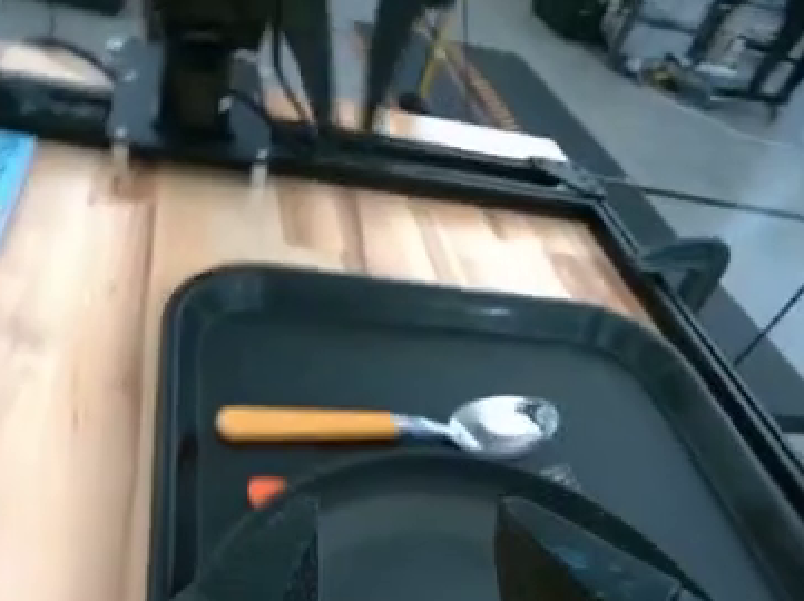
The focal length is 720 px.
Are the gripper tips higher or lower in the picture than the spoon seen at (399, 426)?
Lower.
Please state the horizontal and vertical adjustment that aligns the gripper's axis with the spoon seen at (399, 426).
Right: 1.8 cm, then down: 10.2 cm.
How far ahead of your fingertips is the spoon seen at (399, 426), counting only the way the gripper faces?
28.1 cm.
